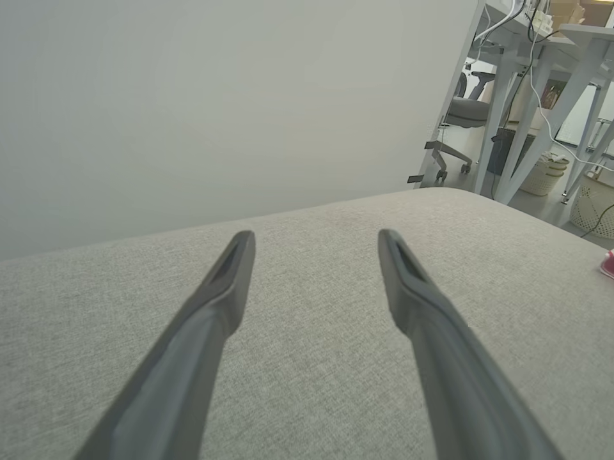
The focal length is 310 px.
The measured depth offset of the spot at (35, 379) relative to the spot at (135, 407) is 8.9 cm.
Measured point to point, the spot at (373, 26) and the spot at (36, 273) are 59.1 cm apart.
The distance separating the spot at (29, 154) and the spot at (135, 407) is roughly 45.6 cm.
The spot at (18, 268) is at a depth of 21.6 cm.
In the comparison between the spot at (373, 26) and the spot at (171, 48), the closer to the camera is the spot at (171, 48).
